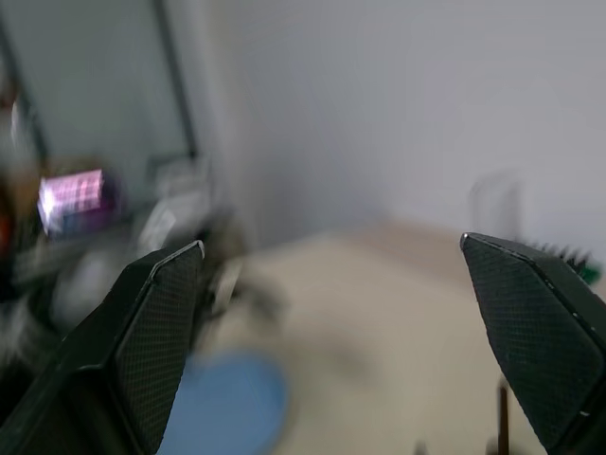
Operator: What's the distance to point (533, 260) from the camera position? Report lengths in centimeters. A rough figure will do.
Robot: about 7 cm
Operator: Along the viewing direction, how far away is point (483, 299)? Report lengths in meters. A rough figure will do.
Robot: about 0.09 m
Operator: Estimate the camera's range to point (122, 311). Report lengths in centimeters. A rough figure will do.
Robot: about 6 cm
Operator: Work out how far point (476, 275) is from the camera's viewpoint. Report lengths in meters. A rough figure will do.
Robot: about 0.10 m
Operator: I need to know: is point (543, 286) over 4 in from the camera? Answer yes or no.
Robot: no
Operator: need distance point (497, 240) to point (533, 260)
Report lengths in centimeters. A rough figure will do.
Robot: about 2 cm
